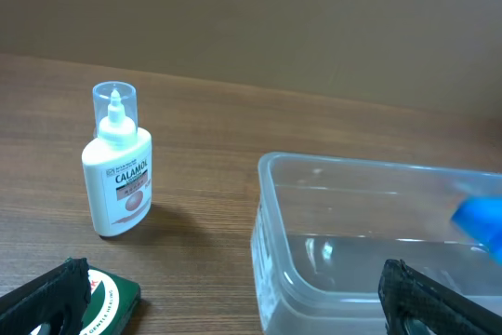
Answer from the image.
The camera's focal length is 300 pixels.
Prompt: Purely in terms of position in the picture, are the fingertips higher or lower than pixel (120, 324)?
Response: higher

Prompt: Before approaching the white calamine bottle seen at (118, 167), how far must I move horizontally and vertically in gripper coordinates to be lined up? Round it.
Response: 9 centimetres to the left, 3 centimetres down

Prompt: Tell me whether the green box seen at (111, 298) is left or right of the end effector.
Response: left

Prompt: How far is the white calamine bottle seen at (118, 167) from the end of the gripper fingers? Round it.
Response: 17 centimetres

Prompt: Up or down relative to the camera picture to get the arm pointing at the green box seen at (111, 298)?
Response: down

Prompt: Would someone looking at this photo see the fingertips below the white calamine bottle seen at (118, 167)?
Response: yes

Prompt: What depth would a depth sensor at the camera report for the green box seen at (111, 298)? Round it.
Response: 21 centimetres

